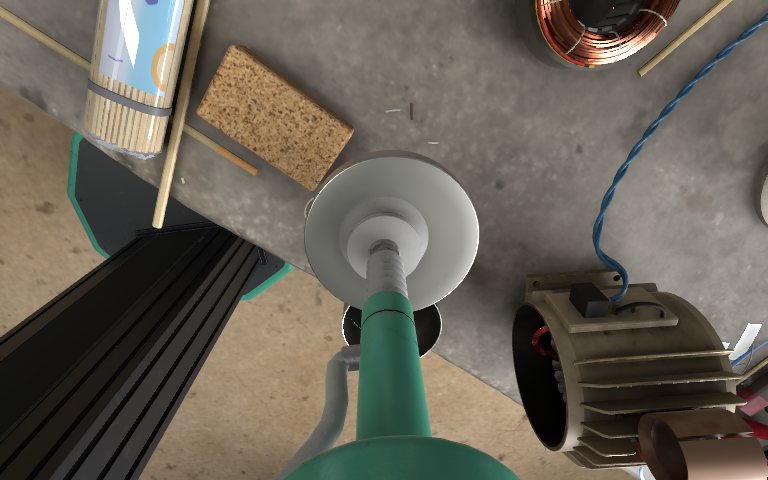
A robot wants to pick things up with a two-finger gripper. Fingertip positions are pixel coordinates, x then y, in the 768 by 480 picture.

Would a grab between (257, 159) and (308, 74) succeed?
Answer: Yes

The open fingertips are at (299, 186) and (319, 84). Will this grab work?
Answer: Yes

